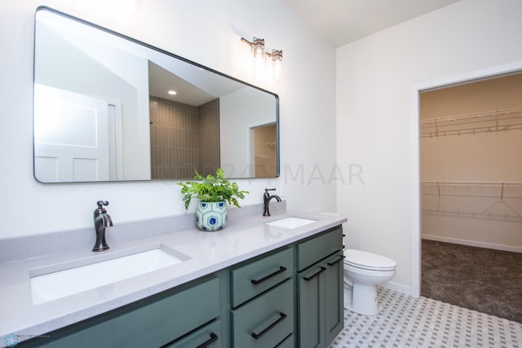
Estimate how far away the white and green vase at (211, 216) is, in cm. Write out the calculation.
Edge pixels: (195, 216), (227, 216)
True size ≈ 17.1 cm
Size in the image = 227 − 195 = 32 px
Focal length ≈ 240 px
Distance from the camera = focal length × true size / size in the image = 240 × 17.1 / 32 = 128.2 cm
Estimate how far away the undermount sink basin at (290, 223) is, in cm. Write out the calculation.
Edge pixels: (266, 222), (313, 222)
True size ≈ 34.2 cm
Size in the image = 313 − 266 = 47 px
Distance from the camera = focal length × true size / size in the image = 240 × 34.2 / 47 = 174.6 cm
